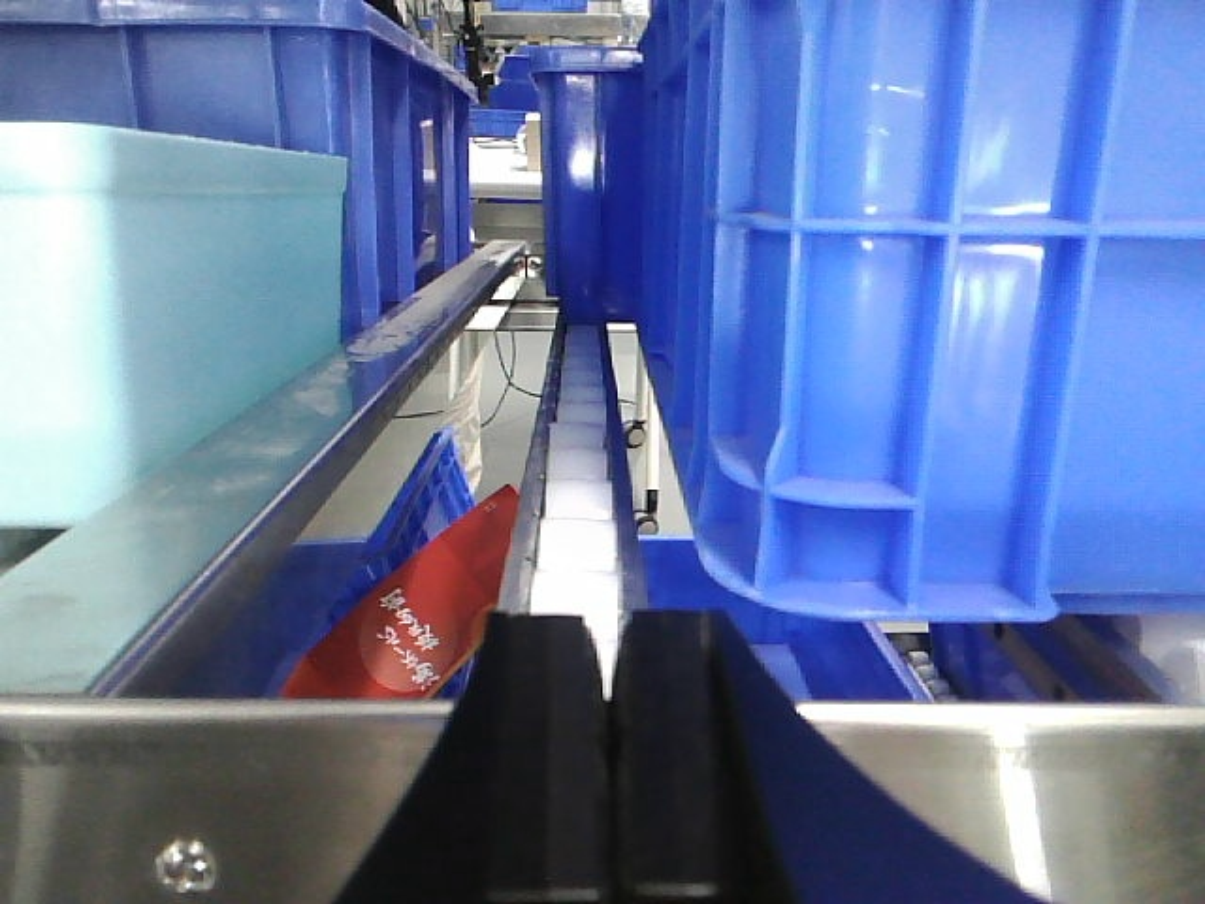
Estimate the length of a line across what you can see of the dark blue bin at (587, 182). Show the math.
Actual span ≈ 16.9 cm
Edges: (585, 47), (590, 322)
Span in the image = sqrt((590 - 585)^2 + (322 - 47)^2) = 275 px
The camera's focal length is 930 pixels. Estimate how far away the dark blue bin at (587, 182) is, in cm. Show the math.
Distance = focal length * actual span / span in the image = 930 * 16.9 / 275 = 57.2 cm
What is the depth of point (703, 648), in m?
0.099
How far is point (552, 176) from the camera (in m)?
0.592
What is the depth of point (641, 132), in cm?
56.3
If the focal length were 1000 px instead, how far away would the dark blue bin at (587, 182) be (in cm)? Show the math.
Distance = focal length * actual span / span in the image = 1000 * 16.9 / 275 = 61.5 cm
